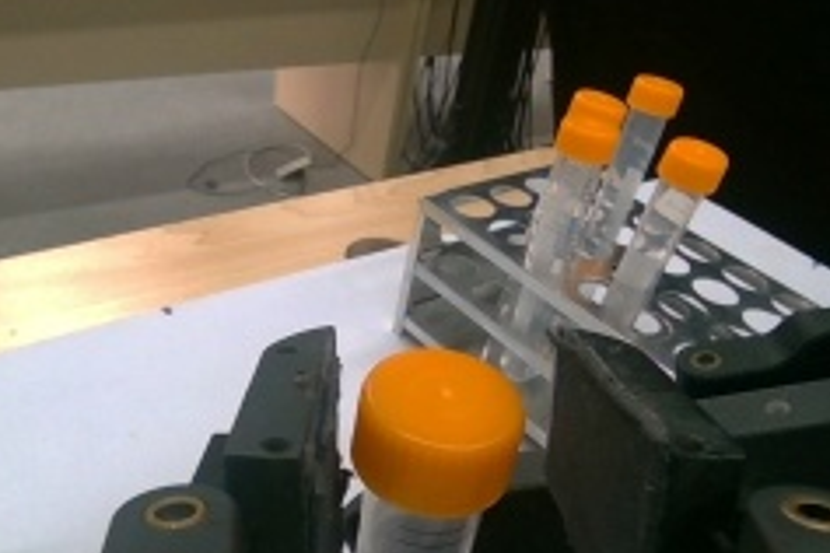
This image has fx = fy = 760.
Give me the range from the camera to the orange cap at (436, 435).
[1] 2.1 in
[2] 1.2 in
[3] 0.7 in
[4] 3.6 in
4
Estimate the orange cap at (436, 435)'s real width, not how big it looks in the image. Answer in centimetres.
2.0 cm
